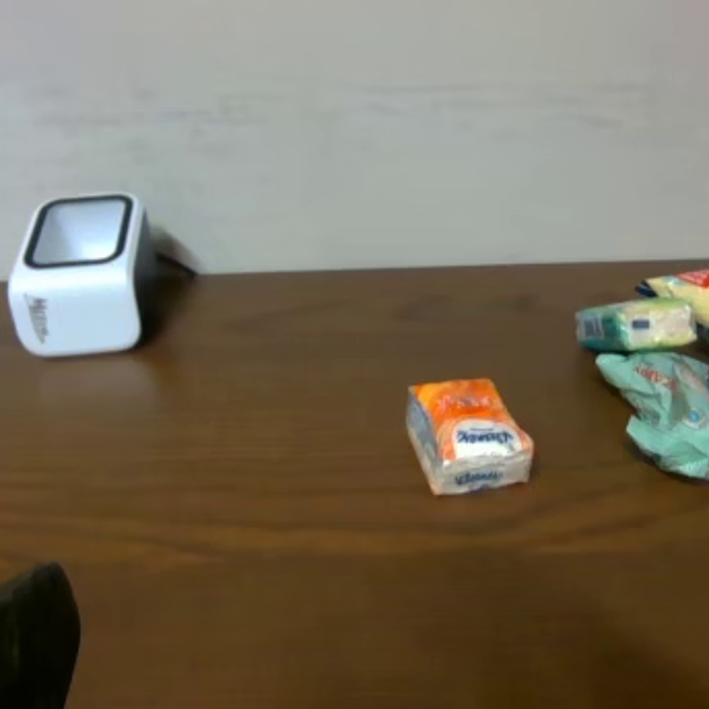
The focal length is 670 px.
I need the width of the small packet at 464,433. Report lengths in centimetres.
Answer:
I'd estimate 6.1 cm.
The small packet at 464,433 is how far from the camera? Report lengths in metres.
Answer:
About 0.356 m from the camera.
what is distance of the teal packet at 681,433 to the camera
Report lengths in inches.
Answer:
Depth: 14.3 in.
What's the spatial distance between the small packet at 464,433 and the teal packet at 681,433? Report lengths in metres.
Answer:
Best guess: 0.119 m.
